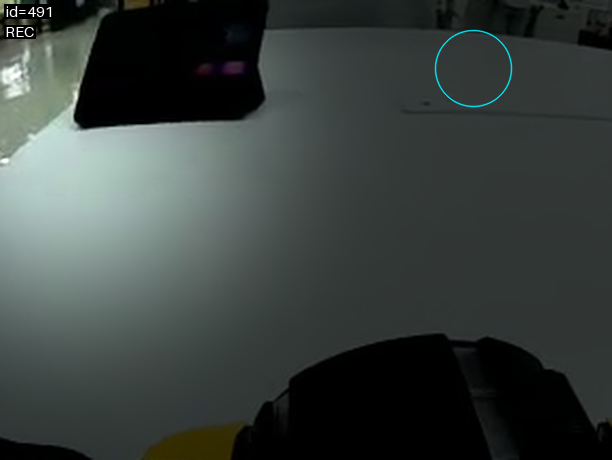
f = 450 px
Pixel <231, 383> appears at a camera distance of 18.4 cm.
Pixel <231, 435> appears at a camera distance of 9.9 cm.
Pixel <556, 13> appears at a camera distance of 259.9 cm.
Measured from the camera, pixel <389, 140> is 39.4 cm away.
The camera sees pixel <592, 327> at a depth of 18.6 cm.
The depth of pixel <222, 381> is 18.6 cm.
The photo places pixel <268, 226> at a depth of 28.4 cm.
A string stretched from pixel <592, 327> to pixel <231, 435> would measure 18.3 cm.
